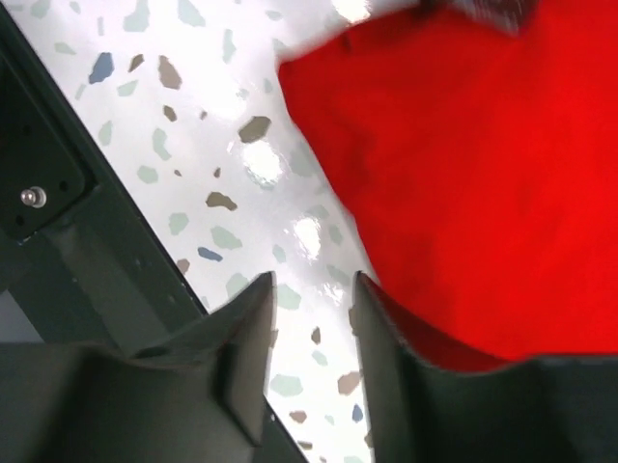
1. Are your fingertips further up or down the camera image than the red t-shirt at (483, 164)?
down
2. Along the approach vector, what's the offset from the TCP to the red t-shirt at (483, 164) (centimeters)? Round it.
7 cm
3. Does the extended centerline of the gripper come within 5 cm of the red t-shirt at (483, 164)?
nope
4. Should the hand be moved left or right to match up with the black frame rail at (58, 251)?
left
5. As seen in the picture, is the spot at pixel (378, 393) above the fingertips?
nope
